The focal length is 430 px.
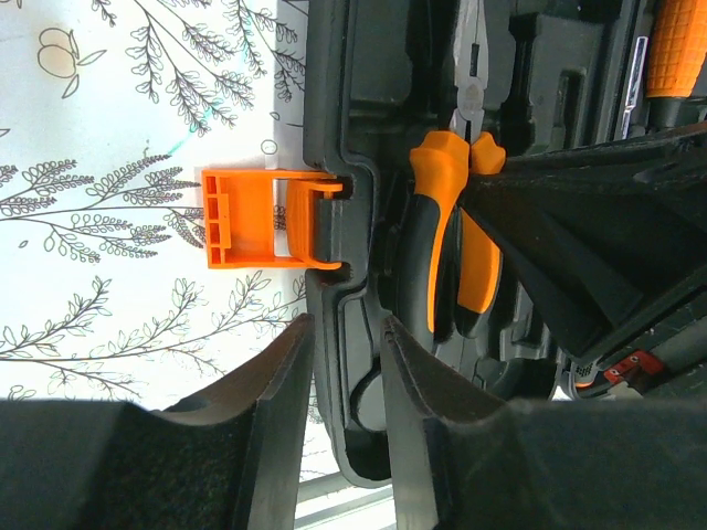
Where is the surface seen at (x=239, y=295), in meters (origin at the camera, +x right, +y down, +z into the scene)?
(-0.048, 0.010, 0.175)

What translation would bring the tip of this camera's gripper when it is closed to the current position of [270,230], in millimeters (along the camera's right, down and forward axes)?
(-29, -34, 15)

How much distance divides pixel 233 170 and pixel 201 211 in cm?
2.1

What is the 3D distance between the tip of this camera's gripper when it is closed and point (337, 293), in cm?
1.5

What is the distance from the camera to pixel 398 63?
0.494 ft

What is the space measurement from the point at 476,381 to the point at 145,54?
0.206 metres

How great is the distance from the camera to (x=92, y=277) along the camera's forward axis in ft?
0.485

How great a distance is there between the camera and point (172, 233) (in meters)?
0.156

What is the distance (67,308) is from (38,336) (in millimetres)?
13

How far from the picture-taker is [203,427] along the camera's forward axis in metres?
0.042

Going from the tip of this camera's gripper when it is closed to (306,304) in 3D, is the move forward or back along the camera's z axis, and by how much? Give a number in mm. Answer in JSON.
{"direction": "forward", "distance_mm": 31}

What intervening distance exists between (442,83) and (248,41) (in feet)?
0.235

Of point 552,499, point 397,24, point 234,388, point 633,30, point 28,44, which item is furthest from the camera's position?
point 633,30

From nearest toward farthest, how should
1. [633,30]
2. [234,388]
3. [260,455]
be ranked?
[260,455] → [234,388] → [633,30]

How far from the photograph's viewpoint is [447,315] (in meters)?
0.207

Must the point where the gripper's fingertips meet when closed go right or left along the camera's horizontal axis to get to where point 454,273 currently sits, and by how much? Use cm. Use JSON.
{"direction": "right", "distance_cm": 5.0}

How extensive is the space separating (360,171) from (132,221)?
0.082m

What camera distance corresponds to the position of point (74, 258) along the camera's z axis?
14.4 cm

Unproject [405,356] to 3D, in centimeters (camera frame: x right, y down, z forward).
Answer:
(1.2, 2.1, 10.5)

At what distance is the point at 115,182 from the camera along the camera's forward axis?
14.3 cm

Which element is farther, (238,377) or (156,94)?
(156,94)

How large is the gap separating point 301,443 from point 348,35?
12.4 cm

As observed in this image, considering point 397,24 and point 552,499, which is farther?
point 397,24

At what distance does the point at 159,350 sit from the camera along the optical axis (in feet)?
0.544

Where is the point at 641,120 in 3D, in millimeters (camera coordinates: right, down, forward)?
(157, -83, 235)

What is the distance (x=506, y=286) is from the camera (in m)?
0.223
